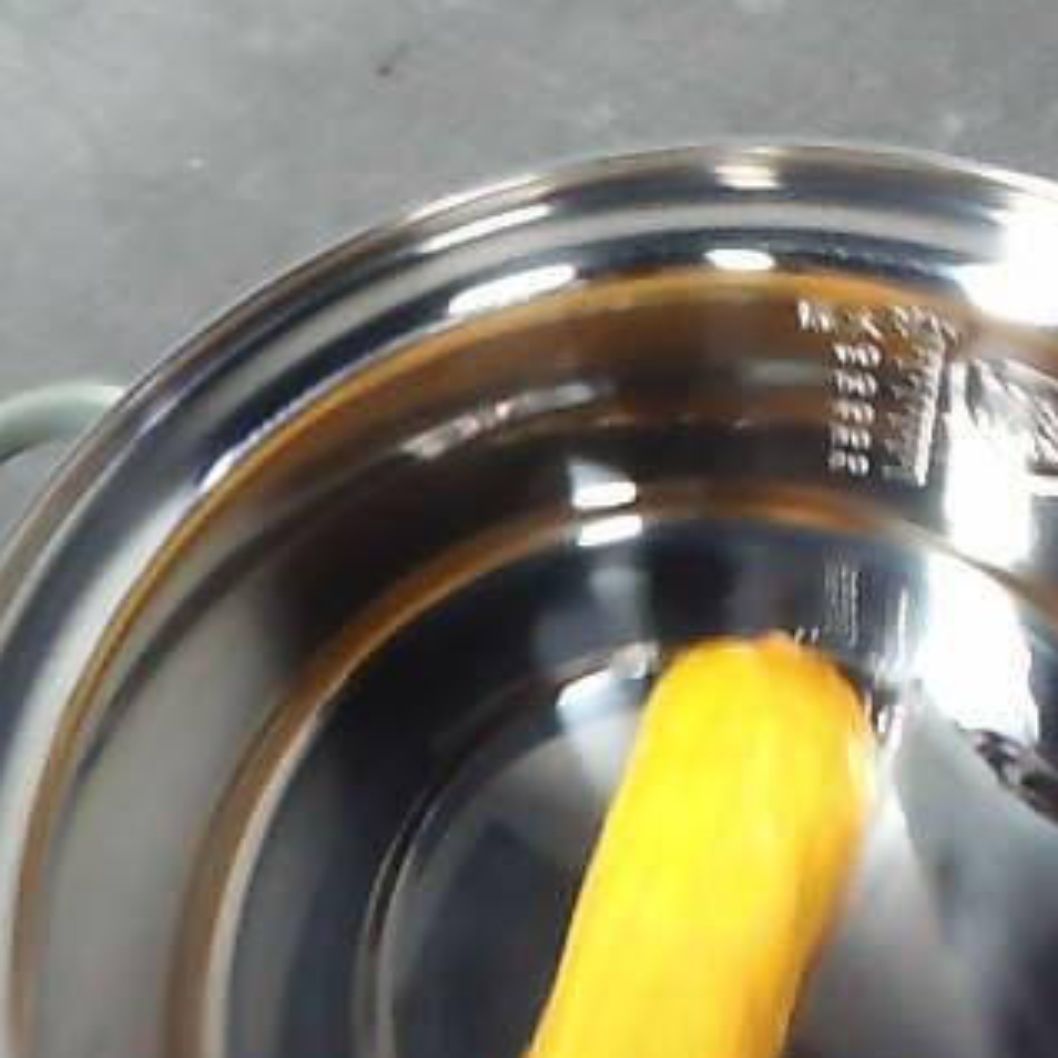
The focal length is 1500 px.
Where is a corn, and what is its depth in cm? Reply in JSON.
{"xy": [697, 949], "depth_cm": 23.7}
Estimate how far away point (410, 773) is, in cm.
30.4
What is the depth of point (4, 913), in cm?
22.3
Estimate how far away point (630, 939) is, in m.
0.24
